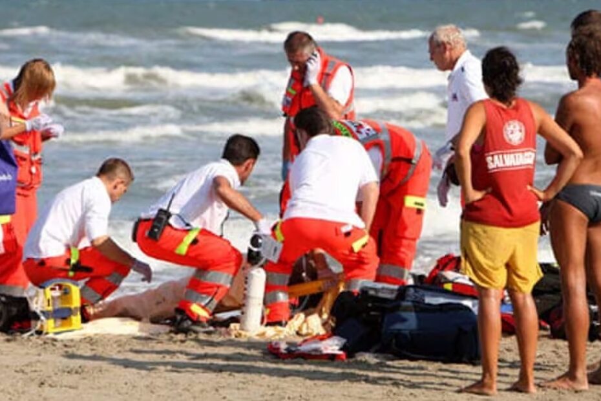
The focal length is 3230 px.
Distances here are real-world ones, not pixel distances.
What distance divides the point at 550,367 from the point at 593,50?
264cm

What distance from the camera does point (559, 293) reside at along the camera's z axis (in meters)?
19.4

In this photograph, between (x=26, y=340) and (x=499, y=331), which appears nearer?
(x=499, y=331)

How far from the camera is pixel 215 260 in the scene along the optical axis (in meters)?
19.4

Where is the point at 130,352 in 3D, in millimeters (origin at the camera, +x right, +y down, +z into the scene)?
(-929, 834, 17719)

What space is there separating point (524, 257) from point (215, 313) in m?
6.06

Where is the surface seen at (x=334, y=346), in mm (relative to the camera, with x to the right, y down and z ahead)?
(180, 775, 17187)

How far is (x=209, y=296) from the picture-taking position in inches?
770

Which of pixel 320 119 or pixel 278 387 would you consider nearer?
pixel 278 387

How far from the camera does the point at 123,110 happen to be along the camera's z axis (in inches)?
2020

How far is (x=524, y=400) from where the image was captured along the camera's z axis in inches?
584

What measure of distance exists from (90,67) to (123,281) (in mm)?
41256

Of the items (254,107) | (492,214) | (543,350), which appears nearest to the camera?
(492,214)

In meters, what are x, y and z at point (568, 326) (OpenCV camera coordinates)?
(1.26, 0.59, 15.22)

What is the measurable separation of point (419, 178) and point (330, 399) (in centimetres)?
546

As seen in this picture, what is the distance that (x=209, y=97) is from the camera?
55.7m

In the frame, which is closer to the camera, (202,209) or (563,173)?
(563,173)

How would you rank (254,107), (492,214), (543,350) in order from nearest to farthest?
(492,214)
(543,350)
(254,107)

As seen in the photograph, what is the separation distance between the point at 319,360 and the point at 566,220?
2.33 meters

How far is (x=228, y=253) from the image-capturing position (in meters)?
19.5

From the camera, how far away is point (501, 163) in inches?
571

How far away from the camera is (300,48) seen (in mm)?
21969

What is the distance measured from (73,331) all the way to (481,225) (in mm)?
5175
